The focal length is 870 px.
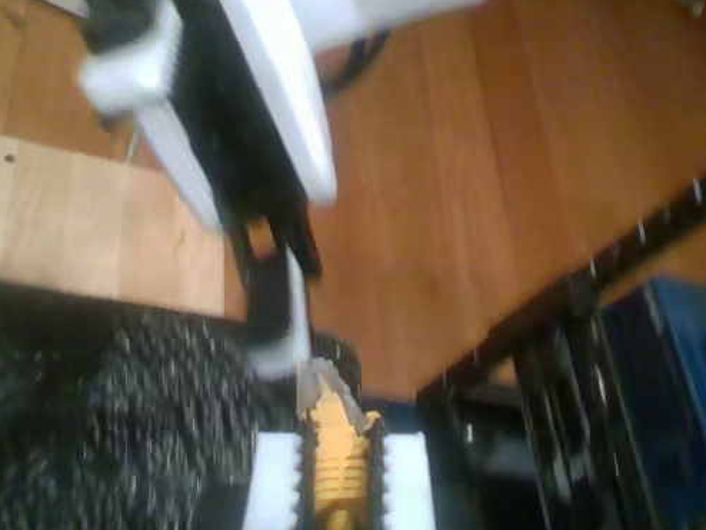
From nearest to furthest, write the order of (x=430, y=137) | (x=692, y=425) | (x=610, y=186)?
(x=692, y=425)
(x=430, y=137)
(x=610, y=186)

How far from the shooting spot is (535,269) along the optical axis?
206.0 centimetres

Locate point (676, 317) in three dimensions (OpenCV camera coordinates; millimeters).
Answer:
(187, 31, 508)

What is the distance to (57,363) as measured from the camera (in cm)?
54.0

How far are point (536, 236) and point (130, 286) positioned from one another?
155.4 centimetres

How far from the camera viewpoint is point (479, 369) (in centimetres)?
66.3

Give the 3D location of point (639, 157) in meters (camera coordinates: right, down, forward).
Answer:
(0.815, -0.305, 2.492)

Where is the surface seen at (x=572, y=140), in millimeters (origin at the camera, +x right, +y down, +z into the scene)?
(599, -340, 2387)

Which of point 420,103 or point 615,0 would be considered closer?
point 420,103

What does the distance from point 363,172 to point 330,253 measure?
0.256 meters

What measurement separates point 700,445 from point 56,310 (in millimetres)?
390

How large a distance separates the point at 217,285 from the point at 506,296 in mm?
1311

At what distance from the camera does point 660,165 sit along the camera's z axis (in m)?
2.528

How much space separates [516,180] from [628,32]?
95.1 centimetres

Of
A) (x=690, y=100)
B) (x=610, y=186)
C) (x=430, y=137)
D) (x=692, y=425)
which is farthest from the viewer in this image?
(x=690, y=100)

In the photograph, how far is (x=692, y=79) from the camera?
286.2cm

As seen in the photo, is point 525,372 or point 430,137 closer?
point 525,372

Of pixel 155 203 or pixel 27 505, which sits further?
pixel 155 203

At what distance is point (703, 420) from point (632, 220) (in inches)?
77.11

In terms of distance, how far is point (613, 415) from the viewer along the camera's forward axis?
0.519m

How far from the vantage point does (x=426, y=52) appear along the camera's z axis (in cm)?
227.4

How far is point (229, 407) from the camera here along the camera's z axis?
1.912ft

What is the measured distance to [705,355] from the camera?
19.77 inches
